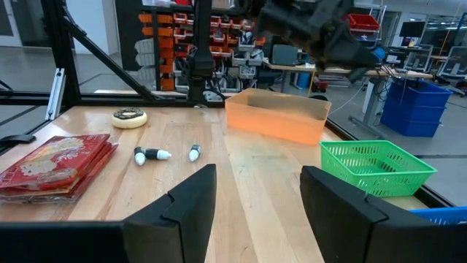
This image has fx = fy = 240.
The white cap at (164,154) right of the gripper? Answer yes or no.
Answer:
No.
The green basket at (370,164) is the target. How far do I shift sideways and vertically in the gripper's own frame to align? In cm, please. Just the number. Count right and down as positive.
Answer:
(26.1, 16.7)
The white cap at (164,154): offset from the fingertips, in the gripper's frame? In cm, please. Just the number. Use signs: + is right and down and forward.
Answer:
(-14.5, 14.0, 31.2)
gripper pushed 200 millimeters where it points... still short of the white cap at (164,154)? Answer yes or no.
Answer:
Yes.
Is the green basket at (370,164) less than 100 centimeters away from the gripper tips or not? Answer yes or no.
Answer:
Yes.
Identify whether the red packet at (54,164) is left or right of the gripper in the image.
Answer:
left
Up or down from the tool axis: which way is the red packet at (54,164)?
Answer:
down
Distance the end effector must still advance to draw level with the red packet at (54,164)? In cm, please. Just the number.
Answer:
20.9
